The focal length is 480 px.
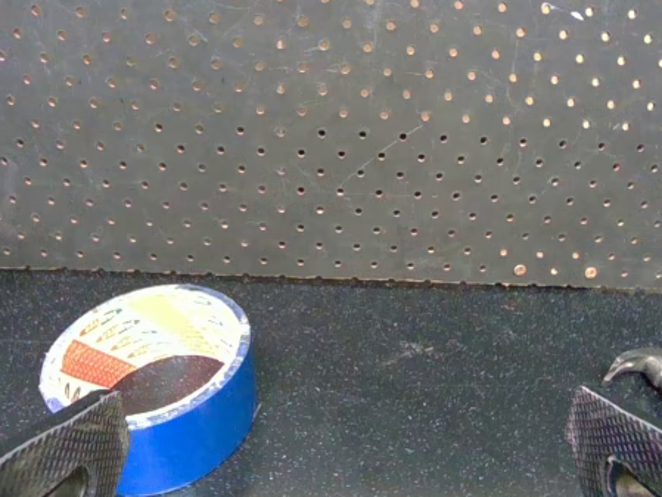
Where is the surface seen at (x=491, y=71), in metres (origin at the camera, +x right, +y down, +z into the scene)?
(0.096, -0.106, 0.284)

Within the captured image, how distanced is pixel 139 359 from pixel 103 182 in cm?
12.4

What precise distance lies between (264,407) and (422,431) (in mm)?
83

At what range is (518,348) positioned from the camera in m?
0.294

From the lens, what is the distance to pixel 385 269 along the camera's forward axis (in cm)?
34.0

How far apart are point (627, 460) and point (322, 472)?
175 millimetres

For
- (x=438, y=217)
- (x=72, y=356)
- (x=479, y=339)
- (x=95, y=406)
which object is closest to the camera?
(x=95, y=406)

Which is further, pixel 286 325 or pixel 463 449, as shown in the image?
pixel 286 325

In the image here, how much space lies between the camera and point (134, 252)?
0.342 meters

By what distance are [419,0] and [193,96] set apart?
14.4 cm

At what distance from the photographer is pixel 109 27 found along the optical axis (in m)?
0.284

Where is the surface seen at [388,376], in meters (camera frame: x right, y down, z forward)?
(0.033, 0.073, 0.276)

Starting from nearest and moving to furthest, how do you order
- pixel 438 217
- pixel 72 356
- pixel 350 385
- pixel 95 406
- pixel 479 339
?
pixel 95 406
pixel 72 356
pixel 350 385
pixel 479 339
pixel 438 217

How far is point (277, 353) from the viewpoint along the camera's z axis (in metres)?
0.290

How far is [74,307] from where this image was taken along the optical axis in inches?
12.57

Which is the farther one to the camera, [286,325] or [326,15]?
[286,325]

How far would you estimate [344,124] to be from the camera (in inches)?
11.82

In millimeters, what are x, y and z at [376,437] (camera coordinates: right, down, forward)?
(23, 95, 243)

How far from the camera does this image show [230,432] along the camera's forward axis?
0.227m

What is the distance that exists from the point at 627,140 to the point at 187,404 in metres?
0.297

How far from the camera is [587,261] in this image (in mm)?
333

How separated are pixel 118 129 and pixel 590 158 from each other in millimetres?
301

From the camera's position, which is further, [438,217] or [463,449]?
[438,217]
